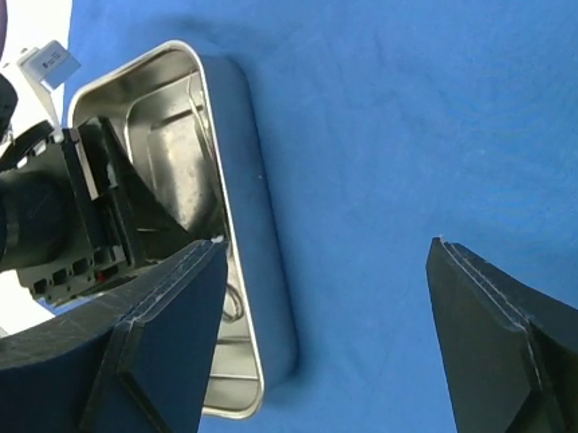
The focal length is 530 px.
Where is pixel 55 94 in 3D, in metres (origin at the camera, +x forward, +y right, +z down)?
(0.492, -0.214, -0.113)

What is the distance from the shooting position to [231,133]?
1.059 ft

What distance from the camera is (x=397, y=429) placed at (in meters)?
0.305

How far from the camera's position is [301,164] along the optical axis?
1.069 feet

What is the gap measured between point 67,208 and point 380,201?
0.174 m

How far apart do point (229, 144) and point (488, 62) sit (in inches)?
6.10

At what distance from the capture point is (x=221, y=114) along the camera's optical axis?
318 mm

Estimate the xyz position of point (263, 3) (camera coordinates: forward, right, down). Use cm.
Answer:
(32.7, -1.6, -13.5)

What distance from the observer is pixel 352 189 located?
0.305m

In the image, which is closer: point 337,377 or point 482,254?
point 482,254

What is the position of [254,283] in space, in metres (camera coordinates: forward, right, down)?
(0.320, -0.020, 0.039)

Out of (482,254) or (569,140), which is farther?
(482,254)

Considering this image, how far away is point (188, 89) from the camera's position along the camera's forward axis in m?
0.383

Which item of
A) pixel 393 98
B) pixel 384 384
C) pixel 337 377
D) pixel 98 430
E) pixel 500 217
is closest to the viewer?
pixel 98 430

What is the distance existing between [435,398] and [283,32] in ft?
0.754

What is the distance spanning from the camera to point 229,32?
0.348m

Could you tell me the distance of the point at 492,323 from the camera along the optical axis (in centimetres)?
9.3

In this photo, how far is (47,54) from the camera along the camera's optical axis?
338 mm

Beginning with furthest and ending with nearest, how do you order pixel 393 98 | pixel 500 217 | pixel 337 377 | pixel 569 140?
pixel 337 377 > pixel 393 98 > pixel 500 217 > pixel 569 140

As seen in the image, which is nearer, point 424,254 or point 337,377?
point 424,254

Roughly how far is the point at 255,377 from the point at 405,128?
206 mm

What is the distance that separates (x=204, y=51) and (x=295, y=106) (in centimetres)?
9.0

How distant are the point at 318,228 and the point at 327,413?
0.117 metres
